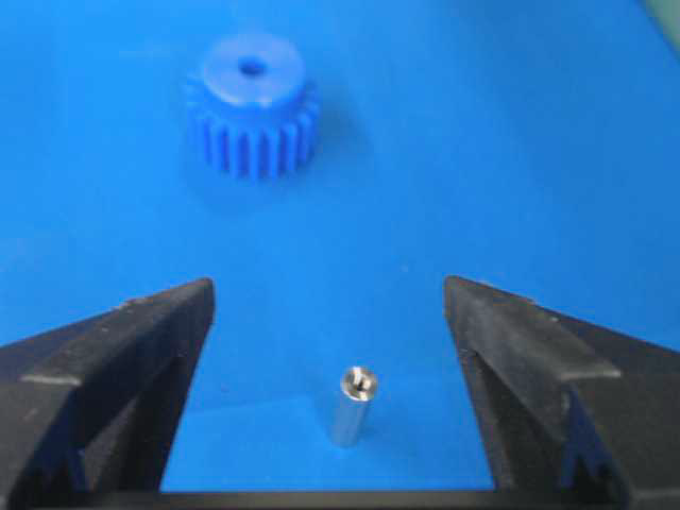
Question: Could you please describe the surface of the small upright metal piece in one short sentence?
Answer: Its surface looks smooth and plain, with a shiny top.

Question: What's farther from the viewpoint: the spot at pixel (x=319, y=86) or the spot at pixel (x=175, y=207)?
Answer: The spot at pixel (x=319, y=86).

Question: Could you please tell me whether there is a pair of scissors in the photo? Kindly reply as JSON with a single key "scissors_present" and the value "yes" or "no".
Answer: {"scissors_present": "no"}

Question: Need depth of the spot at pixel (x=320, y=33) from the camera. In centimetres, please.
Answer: Approximately 40.6 centimetres.

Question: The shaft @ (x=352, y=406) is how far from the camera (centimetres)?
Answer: Approximately 23.5 centimetres.

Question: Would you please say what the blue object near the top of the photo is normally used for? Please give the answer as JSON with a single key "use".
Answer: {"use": "meshing with other gears to pass on rotation"}

